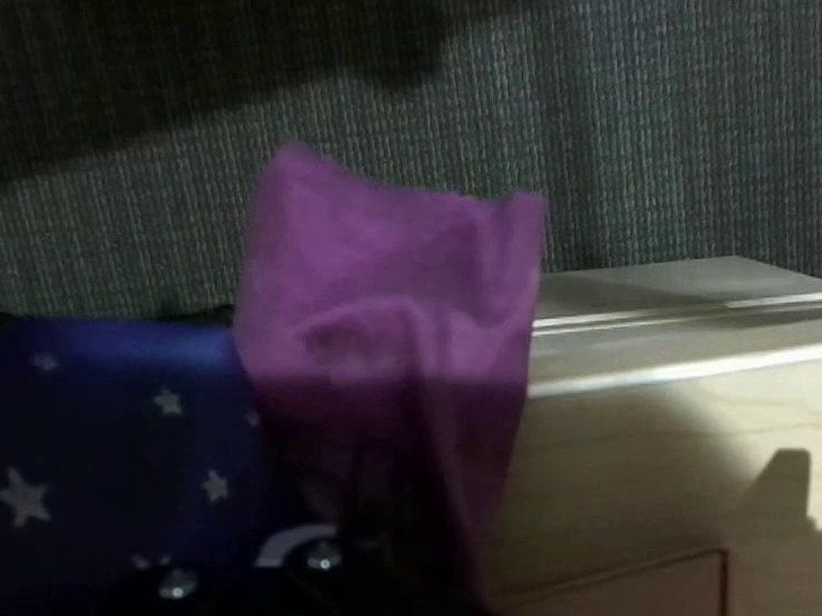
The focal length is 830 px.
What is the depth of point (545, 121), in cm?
87.5
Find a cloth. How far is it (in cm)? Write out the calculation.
Location: (389, 287)
Edge pixels: (237, 334), (524, 395)
Size in the image = √((524 - 237)² + (395 - 334)²) = 293 px
True size ≈ 5.6 cm
Depth = focal length · true size / size in the image = 830 · 5.6 / 293 = 15.9 cm
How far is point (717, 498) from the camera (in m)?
0.179
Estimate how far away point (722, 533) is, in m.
0.181
